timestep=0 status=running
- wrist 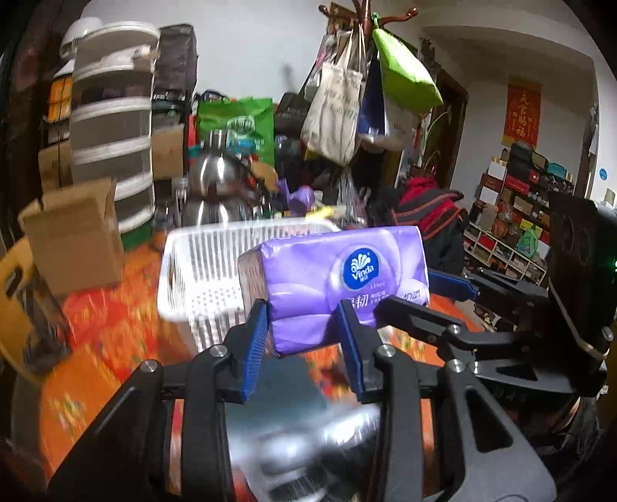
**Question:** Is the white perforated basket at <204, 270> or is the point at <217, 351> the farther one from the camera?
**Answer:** white perforated basket at <204, 270>

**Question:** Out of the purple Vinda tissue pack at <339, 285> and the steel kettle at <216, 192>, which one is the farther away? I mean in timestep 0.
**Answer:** steel kettle

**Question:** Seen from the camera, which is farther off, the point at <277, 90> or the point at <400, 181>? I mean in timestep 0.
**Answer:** point at <400, 181>

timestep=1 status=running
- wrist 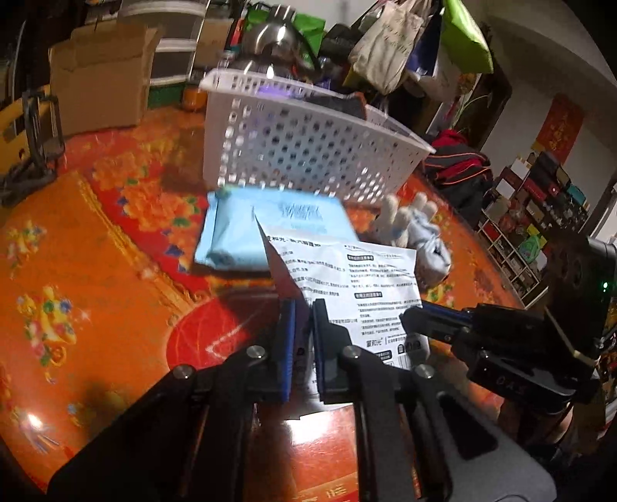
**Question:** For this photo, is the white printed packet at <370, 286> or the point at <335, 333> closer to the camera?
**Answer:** point at <335, 333>

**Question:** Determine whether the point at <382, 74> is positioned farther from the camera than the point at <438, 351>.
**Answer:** Yes

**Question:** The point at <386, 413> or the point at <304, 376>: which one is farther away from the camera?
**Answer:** point at <304, 376>

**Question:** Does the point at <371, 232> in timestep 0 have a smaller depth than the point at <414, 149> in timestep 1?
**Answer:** Yes

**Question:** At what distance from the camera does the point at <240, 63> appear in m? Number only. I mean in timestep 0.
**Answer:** 1.065

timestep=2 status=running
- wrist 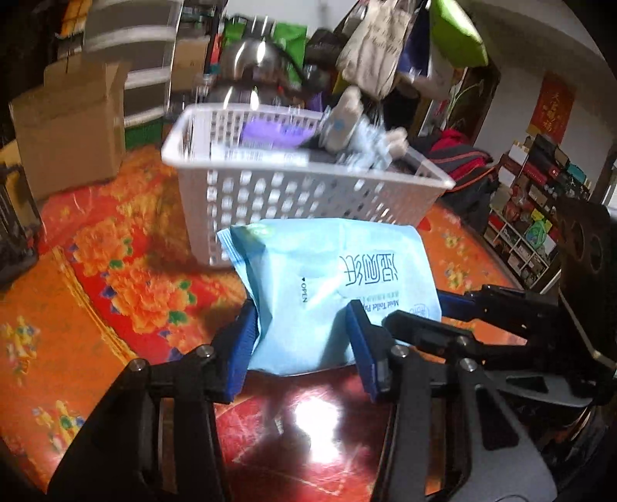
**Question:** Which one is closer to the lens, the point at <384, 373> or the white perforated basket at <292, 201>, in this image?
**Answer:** point at <384, 373>

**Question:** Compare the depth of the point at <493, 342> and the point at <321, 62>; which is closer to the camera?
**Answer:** point at <493, 342>

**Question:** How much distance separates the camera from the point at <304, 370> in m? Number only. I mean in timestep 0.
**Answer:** 0.285

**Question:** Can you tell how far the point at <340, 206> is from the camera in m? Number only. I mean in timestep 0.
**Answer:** 0.842

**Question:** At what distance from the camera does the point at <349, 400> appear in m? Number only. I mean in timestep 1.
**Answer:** 0.070

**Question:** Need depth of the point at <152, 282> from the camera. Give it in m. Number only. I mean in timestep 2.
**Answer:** 0.196

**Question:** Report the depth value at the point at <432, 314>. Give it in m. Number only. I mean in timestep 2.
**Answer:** 0.139

